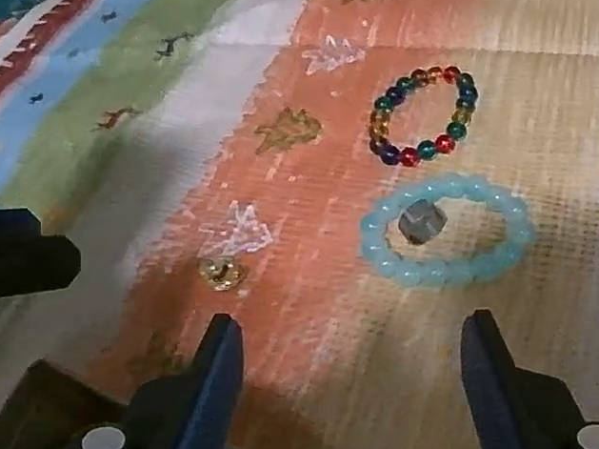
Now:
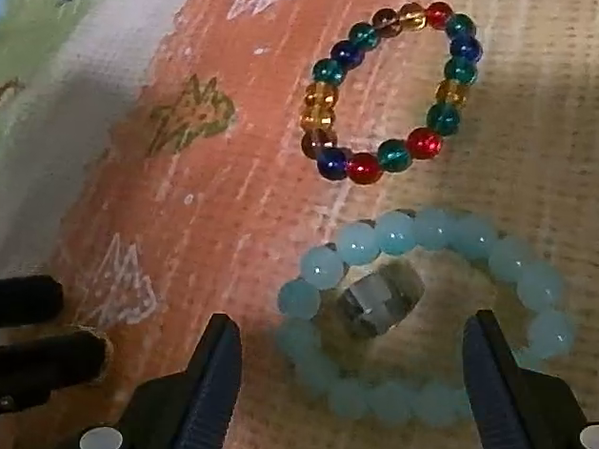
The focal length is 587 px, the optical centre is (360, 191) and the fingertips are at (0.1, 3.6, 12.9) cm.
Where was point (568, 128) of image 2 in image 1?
[529, 135]
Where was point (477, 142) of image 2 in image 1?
[476, 143]
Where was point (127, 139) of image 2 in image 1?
[237, 146]
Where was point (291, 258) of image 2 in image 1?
[367, 207]
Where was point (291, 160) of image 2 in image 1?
[362, 155]
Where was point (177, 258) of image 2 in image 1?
[286, 212]
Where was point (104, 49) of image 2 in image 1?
[208, 90]
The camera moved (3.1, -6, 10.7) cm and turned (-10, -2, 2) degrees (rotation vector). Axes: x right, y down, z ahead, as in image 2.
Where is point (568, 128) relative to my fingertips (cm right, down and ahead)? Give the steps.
In image 1: (529, 135)
Lens distortion: small
Corrected for the turn = (529, 135) rotated by (10, 2, -2) degrees = (554, 21)
Shift in y = 21 - 128 = -107 px
Pixels from centre = 21 - 191 = -170 px
Depth = (focal length · move down - pixels from centre · move ahead) / shift = (587 · (-6) - (-170) · 10.7) / (-107) = (-3522 - (-1819)) / (-107) = -1703 / (-107) = 15.9 cm
Right of the camera ≈ 5.9 cm
Down from the camera ≈ -1.8 cm
From the fingertips = (right, down, depth) - fingertips = (5.9, -1.8, 15.9) - (0.1, 3.6, 12.9) = (5.8, -5.4, 3.0) cm
Would closing now pinch that exact spot? no
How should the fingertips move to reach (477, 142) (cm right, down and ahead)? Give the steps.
In image 1: (476, 143)
Lens distortion: small
Corrected for the turn = (476, 143) rotated by (10, 2, -2) degrees = (498, 32)
Shift in y = 32 - 142 = -110 px
Pixels from centre = 32 - 191 = -159 px
Depth = (focal length · move down - pixels from centre · move ahead) / shift = (587 · (-6) - (-159) · 10.7) / (-110) = (-3522 - (-1701.3)) / (-110) = -1820.7 / (-110) = 16.6 cm
Right of the camera = (x - centre x) · depth / focal length = (477 - 360) · 16.6 / 587 = 3.3 cm
Down from the camera = (y - centre y) · depth / focal length = (142 - 191) · 16.6 / 587 = -1.4 cm
From the fingertips = (right, down, depth) - fingertips = (3.3, -1.4, 16.6) - (0.1, 3.6, 12.9) = (3.2, -5.0, 3.7) cm
Would closing now pinch that exact spot? no
